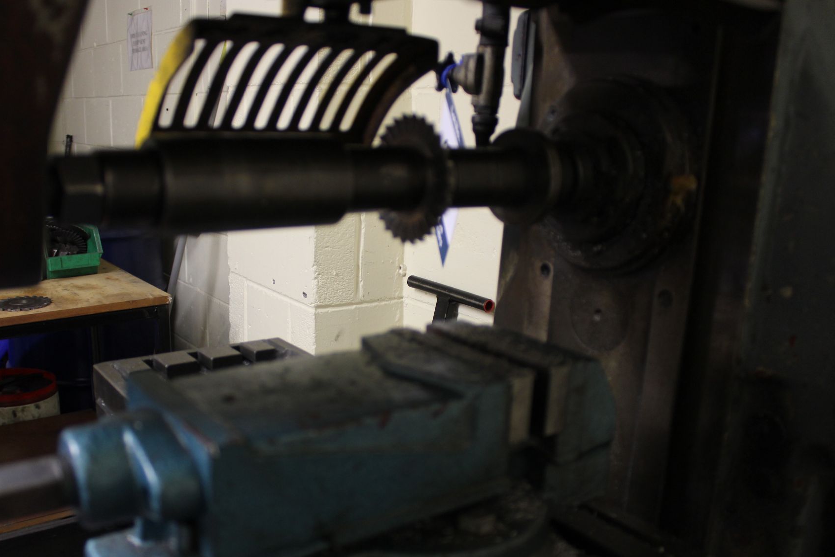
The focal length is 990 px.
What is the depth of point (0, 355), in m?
4.193
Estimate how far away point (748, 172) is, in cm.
171.6
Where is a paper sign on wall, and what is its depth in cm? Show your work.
Position in the image: (139, 39)
Endpoints: (139, 69), (140, 10)
Size in pixels = √((140 - 139)² + (69 - 10)²) = 59 px
Physical size ≈ 26.6 cm
Depth = focal length × physical size / size in pixels = 990 × 26.6 / 59 = 446.3 cm
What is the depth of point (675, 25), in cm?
176.2
